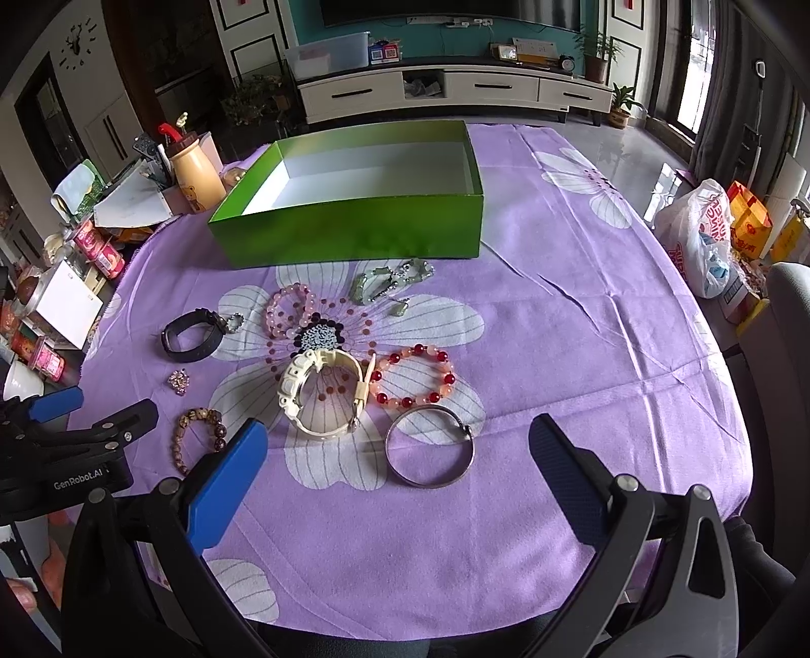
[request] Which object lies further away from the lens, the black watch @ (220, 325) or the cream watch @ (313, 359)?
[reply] The black watch.
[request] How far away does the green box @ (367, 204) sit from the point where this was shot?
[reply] Roughly 0.250 m.
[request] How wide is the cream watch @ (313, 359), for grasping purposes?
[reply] Roughly 0.060 m.
